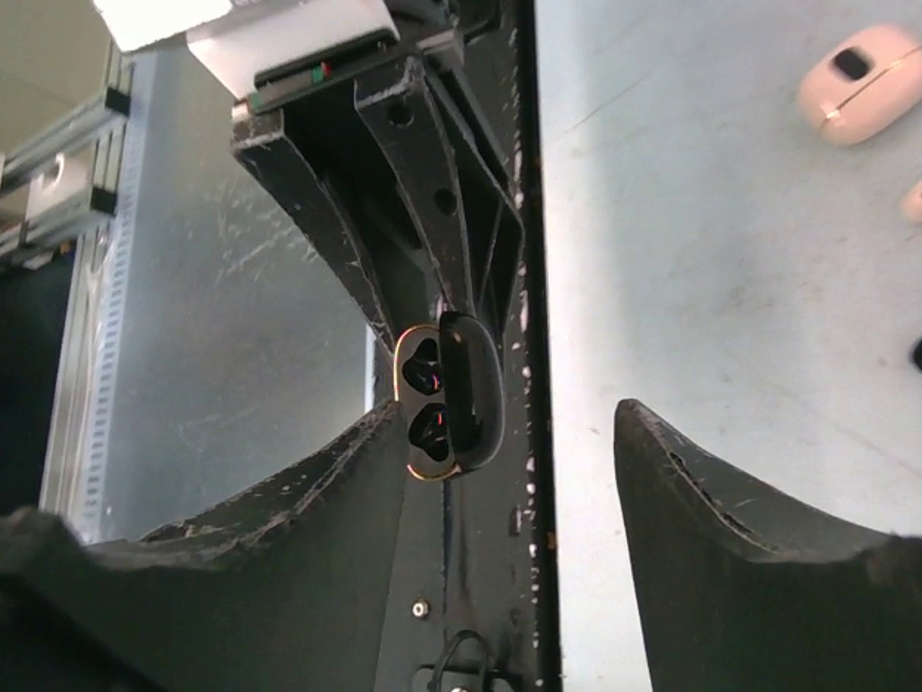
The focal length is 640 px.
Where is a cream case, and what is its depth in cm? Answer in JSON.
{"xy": [866, 83], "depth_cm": 28.4}
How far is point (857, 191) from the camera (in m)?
0.300
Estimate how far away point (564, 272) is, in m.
0.377
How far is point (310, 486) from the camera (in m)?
0.095
